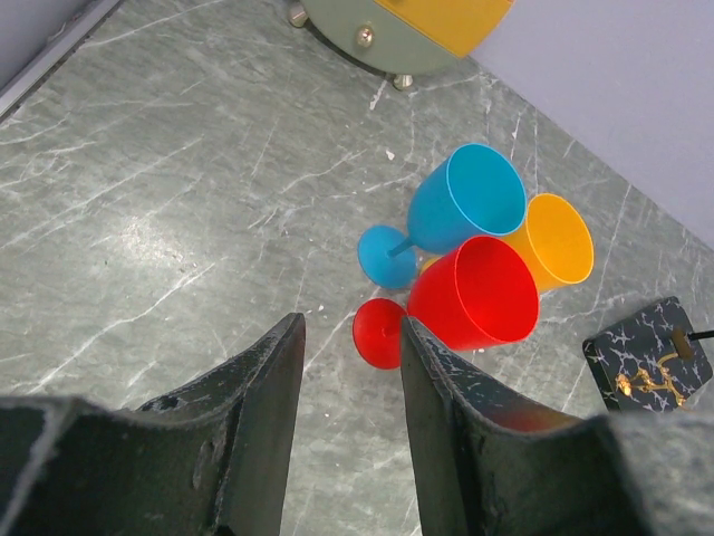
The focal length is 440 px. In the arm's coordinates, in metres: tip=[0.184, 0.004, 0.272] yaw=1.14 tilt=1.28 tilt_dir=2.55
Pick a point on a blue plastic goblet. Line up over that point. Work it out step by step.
Blue plastic goblet: at (472, 195)
Where the gripper would land: (214, 391)
Error right in the image ~ 0.190 m
Error up in the image ~ 0.178 m
Image right, in the arm's axes = (cos(yaw), sin(yaw)) = (cos(1.14), sin(1.14)) = (0.418, 0.909)
Image up, in the arm's axes = (-sin(yaw), cos(yaw)) = (-0.909, 0.418)
Move = error right * image right + error up * image up = 0.190 * (0.418, 0.909) + 0.178 * (-0.909, 0.418) = (-0.082, 0.247) m
Target = tip + move = (0.184, 0.004) + (-0.082, 0.247) = (0.102, 0.251) m
Length of the move = sqrt((-0.082)**2 + 0.247**2) = 0.260 m
Already lined up (within 0.02 m)? 0.260 >= 0.02, so no
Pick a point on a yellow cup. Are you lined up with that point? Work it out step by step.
Yellow cup: at (553, 240)
Where the gripper would land: (214, 391)
Error right in the image ~ 0.275 m
Error up in the image ~ 0.145 m
Image right, in the arm's axes = (cos(yaw), sin(yaw)) = (cos(1.14), sin(1.14)) = (0.418, 0.909)
Image up, in the arm's axes = (-sin(yaw), cos(yaw)) = (-0.909, 0.418)
Move = error right * image right + error up * image up = 0.275 * (0.418, 0.909) + 0.145 * (-0.909, 0.418) = (-0.017, 0.311) m
Target = tip + move = (0.184, 0.004) + (-0.017, 0.311) = (0.167, 0.315) m
Length of the move = sqrt((-0.017)**2 + 0.311**2) = 0.311 m
Lined up (within 0.02 m)? 0.311 >= 0.02, so no
